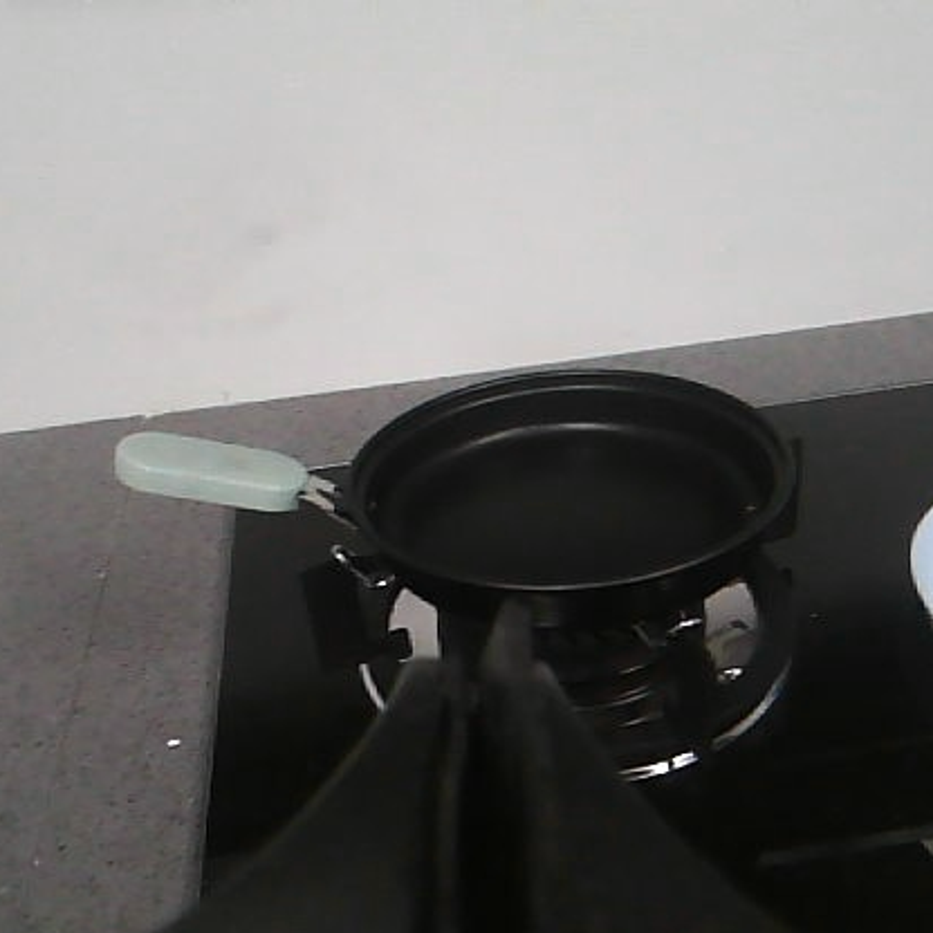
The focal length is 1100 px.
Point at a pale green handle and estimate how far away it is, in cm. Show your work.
Pixel: (169, 465)
Endpoints: (115, 456), (303, 487)
Apparent span = √((303 − 115)² + (487 − 456)²) = 191 px
Actual span ≈ 6.4 cm
Depth = focal length × actual span / apparent span = 1100 × 6.4 / 191 = 36.9 cm
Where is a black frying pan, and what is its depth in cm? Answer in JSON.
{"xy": [599, 494], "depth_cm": 44.2}
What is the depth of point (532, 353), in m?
0.695
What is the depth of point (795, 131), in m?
0.644
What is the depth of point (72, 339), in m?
0.645
